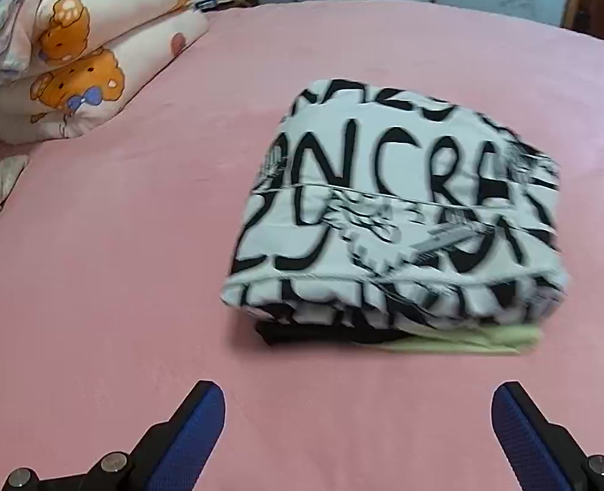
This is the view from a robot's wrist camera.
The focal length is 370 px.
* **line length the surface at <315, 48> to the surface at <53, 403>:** 87 centimeters
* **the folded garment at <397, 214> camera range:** 33 centimeters
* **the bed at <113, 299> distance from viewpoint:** 45 centimeters
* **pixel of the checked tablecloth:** No checked tablecloth in this image
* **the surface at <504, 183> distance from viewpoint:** 34 centimeters
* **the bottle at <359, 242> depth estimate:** No bottle in view
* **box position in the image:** Not in the image
